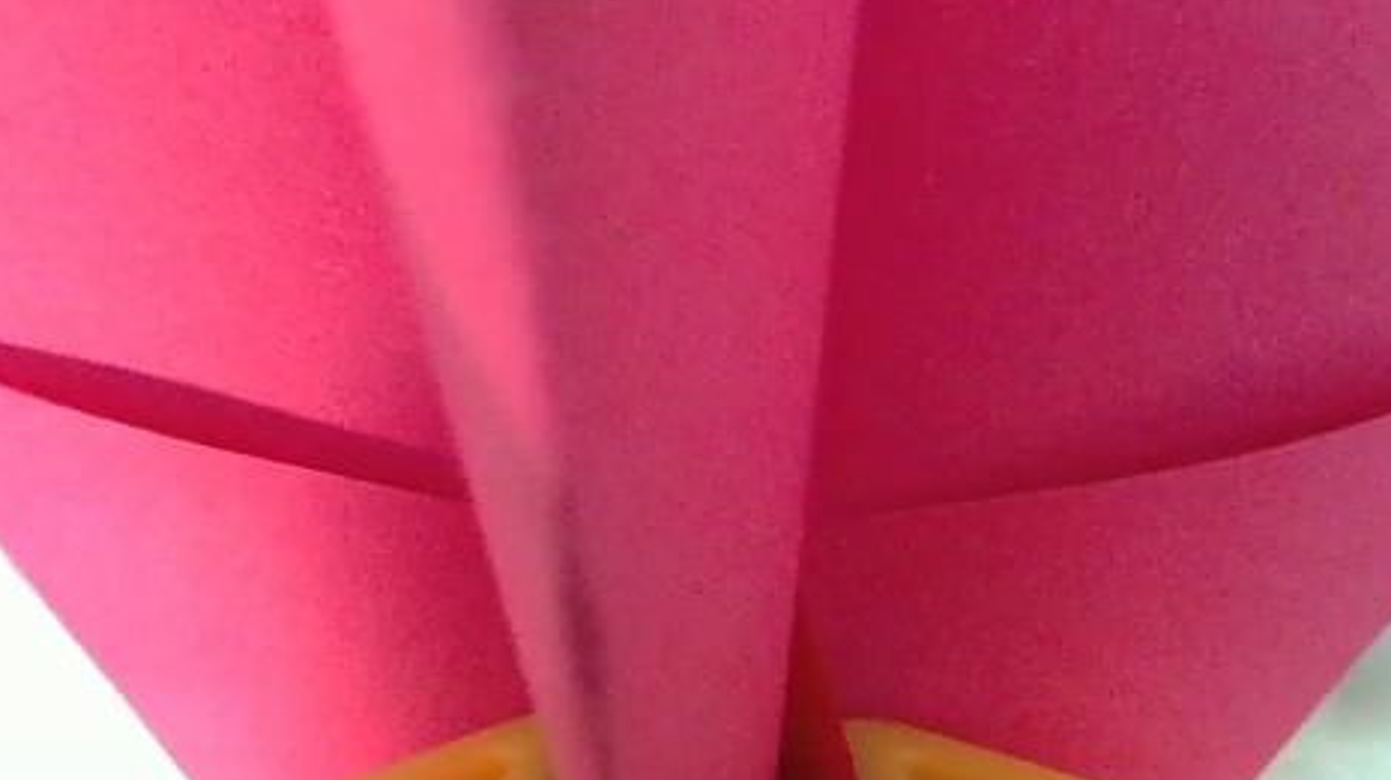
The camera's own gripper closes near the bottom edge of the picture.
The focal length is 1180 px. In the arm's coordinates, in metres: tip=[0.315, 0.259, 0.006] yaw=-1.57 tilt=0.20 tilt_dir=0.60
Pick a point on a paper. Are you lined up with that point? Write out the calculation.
Paper: at (1198, 222)
Going straight down, the gripper lands at: (711, 767)
Offset right in the picture ~ 0.031 m
Offset up in the picture ~ 0.046 m
Picture right, in the arm's axes = (cos(yaw), sin(yaw)) = (cos(-1.57), sin(-1.57)) = (0.001, -1.000)
Picture up, in the arm's axes = (-sin(yaw), cos(yaw)) = (1.000, 0.001)
Move = offset right * picture right + offset up * picture up = 0.031 * (0.001, -1.000) + 0.046 * (1.000, 0.001) = (0.046, -0.031) m
Goal = tip + move = (0.315, 0.259) + (0.046, -0.031) = (0.361, 0.228) m
Length of the move = sqrt(0.046**2 + (-0.031)**2) = 0.055 m
Lined up (within 0.02 m)? 0.055 >= 0.02, so no
